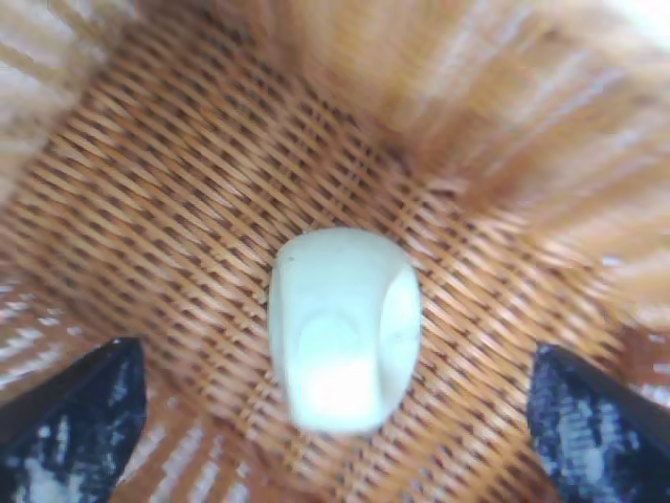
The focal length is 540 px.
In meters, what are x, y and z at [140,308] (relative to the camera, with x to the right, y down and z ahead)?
(-0.063, 0.022, 0.172)

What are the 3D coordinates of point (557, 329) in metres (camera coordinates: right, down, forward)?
(0.069, 0.028, 0.171)

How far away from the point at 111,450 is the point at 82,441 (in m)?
0.01

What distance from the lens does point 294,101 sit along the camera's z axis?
173 millimetres

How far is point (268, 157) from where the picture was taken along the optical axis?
0.17 m

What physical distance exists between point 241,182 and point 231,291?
0.115 ft

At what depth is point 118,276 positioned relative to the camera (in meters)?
0.17

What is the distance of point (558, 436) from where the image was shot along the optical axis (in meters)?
0.11

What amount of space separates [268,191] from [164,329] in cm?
5.5

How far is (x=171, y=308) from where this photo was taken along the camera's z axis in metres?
0.17

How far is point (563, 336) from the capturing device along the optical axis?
6.73 inches

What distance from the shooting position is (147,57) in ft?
0.57

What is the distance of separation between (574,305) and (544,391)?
65mm

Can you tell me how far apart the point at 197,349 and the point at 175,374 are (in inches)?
0.42

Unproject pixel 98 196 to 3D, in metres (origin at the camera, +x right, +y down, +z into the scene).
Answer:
(-0.076, -0.014, 0.172)

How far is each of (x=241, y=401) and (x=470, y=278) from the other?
8.3cm

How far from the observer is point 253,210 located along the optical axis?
0.565ft

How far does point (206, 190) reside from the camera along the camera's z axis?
0.566 feet
